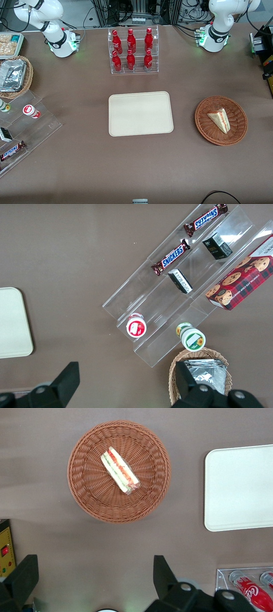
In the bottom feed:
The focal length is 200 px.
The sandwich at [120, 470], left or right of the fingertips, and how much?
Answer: 0.037 metres to the right.
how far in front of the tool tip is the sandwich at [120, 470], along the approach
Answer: About 0.368 metres.
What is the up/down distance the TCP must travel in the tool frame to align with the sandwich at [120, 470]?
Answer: 0.058 metres up.
